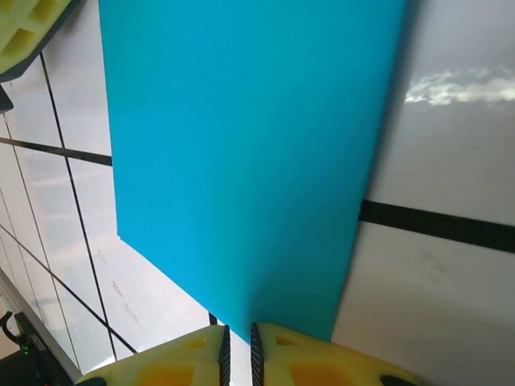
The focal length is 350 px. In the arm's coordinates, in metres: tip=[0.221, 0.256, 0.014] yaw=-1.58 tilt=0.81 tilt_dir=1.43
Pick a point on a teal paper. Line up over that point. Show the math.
Teal paper: pixel (245, 102)
Spot straight below the gripper: (251, 334)
Gap right in the picture ≈ 0.000 m
Gap up in the picture ≈ 0.061 m
Picture right, in the arm's axes = (cos(yaw), sin(yaw)) = (cos(-1.58), sin(-1.58)) = (-0.009, -1.000)
Picture up, in the arm's axes = (-sin(yaw), cos(yaw)) = (1.000, -0.009)
Move = gap right × picture right + gap up × picture up = 0.000 × (-0.009, -1.000) + 0.061 × (1.000, -0.009) = (0.061, -0.001) m
Goal = tip + move = (0.221, 0.256) + (0.061, -0.001) = (0.282, 0.255) m
Distance to move = √(0.061² + (-0.001)²) = 0.061 m
Lined up before moving (within 0.02 m)? 0.061 ≥ 0.02, so no
